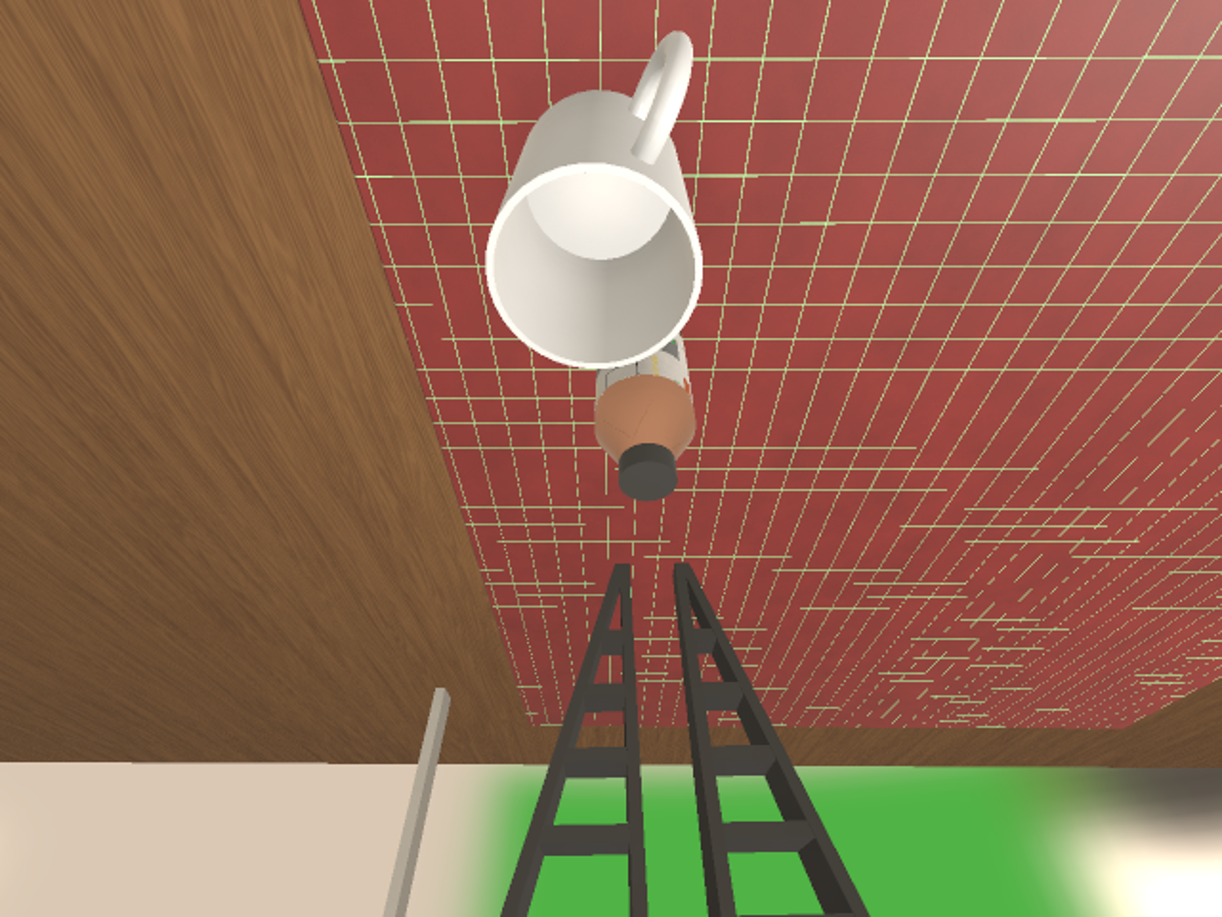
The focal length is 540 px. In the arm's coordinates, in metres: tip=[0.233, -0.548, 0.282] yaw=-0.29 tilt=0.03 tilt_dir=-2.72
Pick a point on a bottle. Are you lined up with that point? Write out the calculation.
Bottle: pixel (646, 419)
Going straight down, the gripper lands at: (629, 163)
Offset right in the picture ≈ 0.010 m
Offset up in the picture ≈ -0.091 m
Picture right, in the arm's axes = (cos(yaw), sin(yaw)) = (cos(-0.29), sin(-0.29)) = (0.958, -0.286)
Picture up, in the arm's axes = (-sin(yaw), cos(yaw)) = (0.286, 0.958)
Move = offset right × picture right + offset up × picture up = 0.010 × (0.958, -0.286) + (-0.091) × (0.286, 0.958) = (-0.016, -0.090) m
New position = tip + move = (0.233, -0.548) + (-0.016, -0.090) = (0.217, -0.638) m
Length of the move = √((-0.016)² + (-0.090)²) = 0.091 m
Lined up (within 0.02 m)? 0.091 ≥ 0.02, so no
